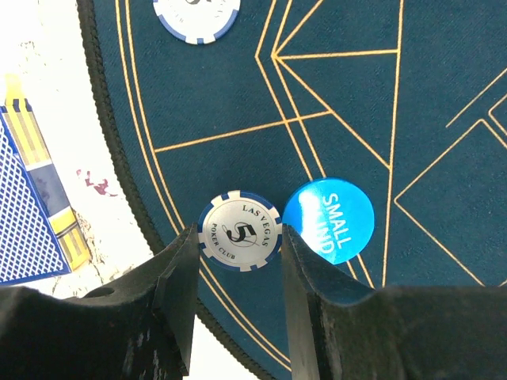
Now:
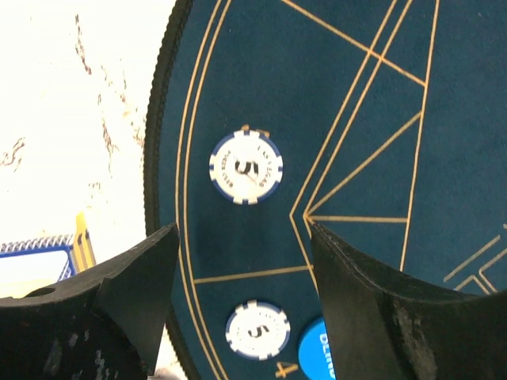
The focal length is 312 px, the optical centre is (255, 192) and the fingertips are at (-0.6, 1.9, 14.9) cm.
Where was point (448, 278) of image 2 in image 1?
[452, 124]
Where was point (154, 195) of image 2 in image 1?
[95, 44]
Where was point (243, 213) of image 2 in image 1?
[200, 57]
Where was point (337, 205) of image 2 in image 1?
[311, 38]
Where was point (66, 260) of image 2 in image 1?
[1, 127]
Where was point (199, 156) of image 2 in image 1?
out of view
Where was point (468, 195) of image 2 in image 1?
[472, 10]
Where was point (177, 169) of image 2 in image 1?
[116, 9]
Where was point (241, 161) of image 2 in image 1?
out of view
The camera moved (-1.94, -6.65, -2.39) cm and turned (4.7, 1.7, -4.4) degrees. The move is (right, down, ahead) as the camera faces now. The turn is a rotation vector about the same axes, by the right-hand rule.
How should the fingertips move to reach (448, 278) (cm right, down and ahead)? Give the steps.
In image 1: (452, 124)
Lens distortion: small
Corrected for the turn = (452, 124) rotated by (-4.7, -1.7, 4.4) degrees = (440, 166)
Disparity in y = 166 - 278 = -112 px
Pixels from centre = 166 - 192 = -26 px
Depth = (focal length · move down - pixels from centre · move ahead) / disparity = (312 · (-6.65) - (-26) · (-2.39)) / (-112) = (-2074.8 - 62.14) / (-112) = -2136.94 / (-112) = 19.1 cm
Right of the camera ≈ 12.0 cm
Down from the camera ≈ 5.3 cm
Offset = (right, down, depth) - fingertips = (12.0, 5.3, 19.1) - (-0.6, 1.9, 14.9) = (12.6, 3.4, 4.2) cm
Is that point where the fingertips would close? no
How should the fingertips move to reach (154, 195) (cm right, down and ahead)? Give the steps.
In image 1: (95, 44)
Lens distortion: small
Corrected for the turn = (95, 44) rotated by (-4.7, -1.7, 4.4) degrees = (100, 61)
Disparity in y = 61 - 195 = -134 px
Pixels from centre = 61 - 192 = -131 px
Depth = (focal length · move down - pixels from centre · move ahead) / disparity = (312 · (-6.65) - (-131) · (-2.39)) / (-134) = (-2074.8 - 313.09) / (-134) = -2387.89 / (-134) = 17.8 cm
Right of the camera = (x - centre x) · depth / focal length = (154 - 255) · 17.8 / 312 = -5.8 cm
Down from the camera = (y - centre y) · depth / focal length = (195 - 192) · 17.8 / 312 = 0.2 cm
Offset = (right, down, depth) - fingertips = (-5.8, 0.2, 17.8) - (-0.6, 1.9, 14.9) = (-5.2, -1.7, 2.9) cm
Is that point where the fingertips would close? no
